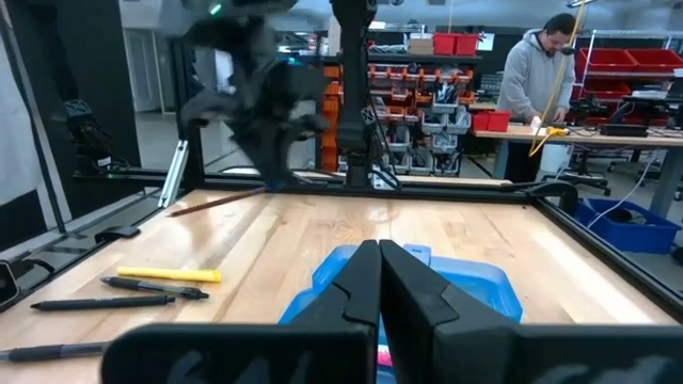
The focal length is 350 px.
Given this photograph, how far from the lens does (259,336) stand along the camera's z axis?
3.4cm

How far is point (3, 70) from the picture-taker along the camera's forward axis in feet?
6.581

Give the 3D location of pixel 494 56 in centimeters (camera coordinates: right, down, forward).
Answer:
(172.6, -157.4, 392.0)

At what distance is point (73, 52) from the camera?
2394mm

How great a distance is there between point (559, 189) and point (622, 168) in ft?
13.066

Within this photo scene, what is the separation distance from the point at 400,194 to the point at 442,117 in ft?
5.627

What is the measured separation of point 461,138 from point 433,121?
228 millimetres

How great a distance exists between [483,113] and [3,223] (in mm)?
3046

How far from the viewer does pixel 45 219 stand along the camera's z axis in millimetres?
2297

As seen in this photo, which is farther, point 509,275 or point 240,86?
point 509,275

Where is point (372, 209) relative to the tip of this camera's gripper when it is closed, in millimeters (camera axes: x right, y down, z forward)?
(48, 12, 572)

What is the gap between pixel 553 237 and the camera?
588mm

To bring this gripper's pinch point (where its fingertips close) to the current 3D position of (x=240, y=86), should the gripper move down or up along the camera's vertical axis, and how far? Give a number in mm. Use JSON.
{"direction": "up", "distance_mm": 132}

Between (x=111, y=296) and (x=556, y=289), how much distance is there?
543 mm

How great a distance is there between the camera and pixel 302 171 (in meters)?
0.857

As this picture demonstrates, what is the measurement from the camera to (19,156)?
82.74 inches

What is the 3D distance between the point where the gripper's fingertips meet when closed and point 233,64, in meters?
0.332

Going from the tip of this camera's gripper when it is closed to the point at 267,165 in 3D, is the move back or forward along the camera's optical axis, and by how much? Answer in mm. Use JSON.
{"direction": "forward", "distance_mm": 280}

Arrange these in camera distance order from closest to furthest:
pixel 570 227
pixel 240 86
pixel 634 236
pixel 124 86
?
pixel 240 86
pixel 570 227
pixel 634 236
pixel 124 86

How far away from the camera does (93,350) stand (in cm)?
31.3

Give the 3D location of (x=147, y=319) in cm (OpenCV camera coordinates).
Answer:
(-20.6, 13.2, 36.1)

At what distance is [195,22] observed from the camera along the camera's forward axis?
0.327 meters

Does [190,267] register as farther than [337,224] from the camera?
No

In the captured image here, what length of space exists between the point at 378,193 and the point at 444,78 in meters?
1.774

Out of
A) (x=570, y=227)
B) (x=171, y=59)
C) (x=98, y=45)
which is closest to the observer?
(x=570, y=227)

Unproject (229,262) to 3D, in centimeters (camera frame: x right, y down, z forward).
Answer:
(-15.5, 9.4, 47.2)

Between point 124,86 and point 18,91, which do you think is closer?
point 18,91
